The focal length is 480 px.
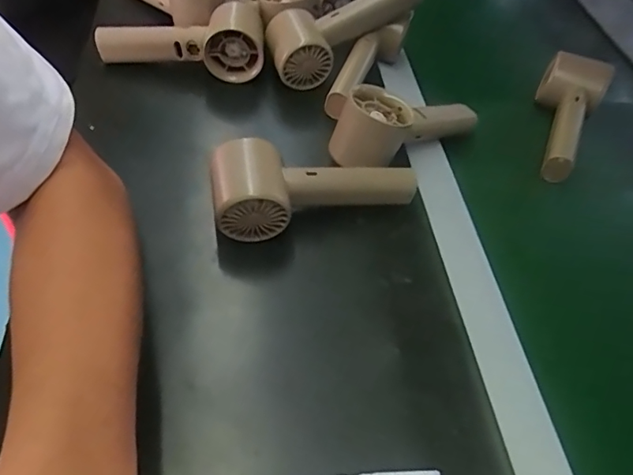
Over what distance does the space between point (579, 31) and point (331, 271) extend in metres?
0.666

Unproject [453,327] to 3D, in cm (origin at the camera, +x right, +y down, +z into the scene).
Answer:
(9.5, 6.3, 33.4)

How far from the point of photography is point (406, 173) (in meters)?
0.385

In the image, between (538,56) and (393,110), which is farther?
(538,56)

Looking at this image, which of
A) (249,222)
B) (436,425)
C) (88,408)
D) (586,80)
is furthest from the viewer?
(586,80)

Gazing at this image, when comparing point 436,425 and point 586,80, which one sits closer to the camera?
point 436,425

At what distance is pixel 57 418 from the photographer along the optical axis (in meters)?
0.181

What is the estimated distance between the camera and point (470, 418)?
298 mm

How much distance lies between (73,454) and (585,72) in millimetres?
536

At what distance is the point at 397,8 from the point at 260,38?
142 mm

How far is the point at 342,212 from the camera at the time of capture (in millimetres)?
387

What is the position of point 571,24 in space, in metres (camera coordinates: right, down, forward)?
(0.403, -0.338, 0.764)

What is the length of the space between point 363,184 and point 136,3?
0.400 meters

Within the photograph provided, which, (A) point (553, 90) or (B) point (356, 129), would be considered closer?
(B) point (356, 129)

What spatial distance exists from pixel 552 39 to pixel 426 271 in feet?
2.261

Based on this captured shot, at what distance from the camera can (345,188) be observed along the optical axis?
373 millimetres

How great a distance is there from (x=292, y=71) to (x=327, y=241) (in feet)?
0.632

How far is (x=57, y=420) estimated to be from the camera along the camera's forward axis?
180 millimetres

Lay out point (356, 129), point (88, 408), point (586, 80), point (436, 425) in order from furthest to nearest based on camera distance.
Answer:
1. point (586, 80)
2. point (356, 129)
3. point (436, 425)
4. point (88, 408)

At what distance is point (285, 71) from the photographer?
467 mm

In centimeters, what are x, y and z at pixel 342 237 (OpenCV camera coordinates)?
(2.1, 0.0, 37.9)

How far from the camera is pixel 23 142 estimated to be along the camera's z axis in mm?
248

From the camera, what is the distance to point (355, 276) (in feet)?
1.180
